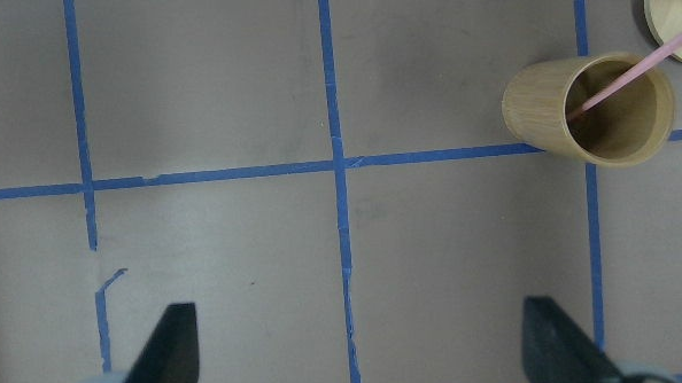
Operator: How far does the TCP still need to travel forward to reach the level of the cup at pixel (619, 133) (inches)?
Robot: ~11in
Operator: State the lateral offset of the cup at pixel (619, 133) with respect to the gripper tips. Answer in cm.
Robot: 23cm right
